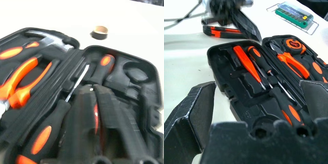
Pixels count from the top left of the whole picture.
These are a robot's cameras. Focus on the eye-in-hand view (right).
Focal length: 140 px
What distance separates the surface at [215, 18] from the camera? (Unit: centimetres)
25.4
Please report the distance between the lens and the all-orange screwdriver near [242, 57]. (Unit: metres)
0.309
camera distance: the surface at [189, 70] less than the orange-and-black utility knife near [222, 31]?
Yes
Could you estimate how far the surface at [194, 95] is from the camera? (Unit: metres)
0.069
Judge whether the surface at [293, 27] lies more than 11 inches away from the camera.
Yes
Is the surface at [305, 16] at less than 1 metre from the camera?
Yes
